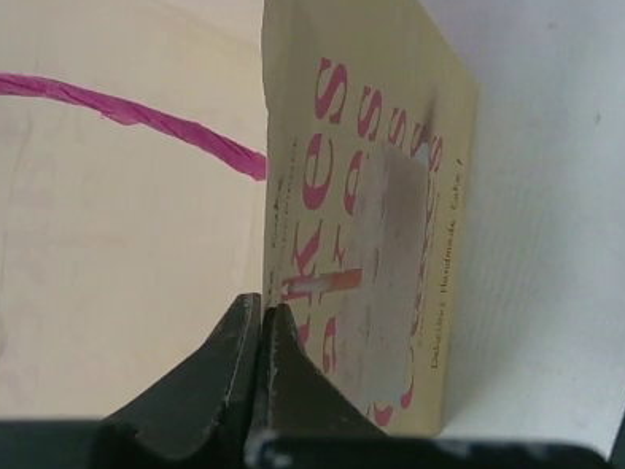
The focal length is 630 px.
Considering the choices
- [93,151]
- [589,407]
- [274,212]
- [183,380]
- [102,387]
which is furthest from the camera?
[589,407]

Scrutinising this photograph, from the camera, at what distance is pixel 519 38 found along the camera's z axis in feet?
1.186

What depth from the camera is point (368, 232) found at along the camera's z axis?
0.207 metres

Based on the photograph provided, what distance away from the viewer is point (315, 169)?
0.527 feet

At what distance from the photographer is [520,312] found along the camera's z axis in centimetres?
36.1

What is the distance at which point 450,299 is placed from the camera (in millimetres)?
356

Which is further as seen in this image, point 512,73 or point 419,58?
point 512,73

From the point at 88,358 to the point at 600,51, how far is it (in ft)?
1.002

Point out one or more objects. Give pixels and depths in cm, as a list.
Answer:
- paper bag (67, 220): 23.8 cm

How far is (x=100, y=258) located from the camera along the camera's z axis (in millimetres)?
256

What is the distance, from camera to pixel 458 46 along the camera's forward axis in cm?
37.4

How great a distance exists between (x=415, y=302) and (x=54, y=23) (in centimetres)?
18.3

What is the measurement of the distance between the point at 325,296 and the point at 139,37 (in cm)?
13.6

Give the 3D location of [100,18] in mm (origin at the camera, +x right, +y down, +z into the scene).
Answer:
(-78, -80, 228)

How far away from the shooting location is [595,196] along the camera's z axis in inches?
13.65

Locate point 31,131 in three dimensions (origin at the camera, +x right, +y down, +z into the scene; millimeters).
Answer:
(-100, -37, 217)

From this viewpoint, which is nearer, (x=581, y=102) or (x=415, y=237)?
(x=415, y=237)

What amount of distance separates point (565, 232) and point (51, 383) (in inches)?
10.78
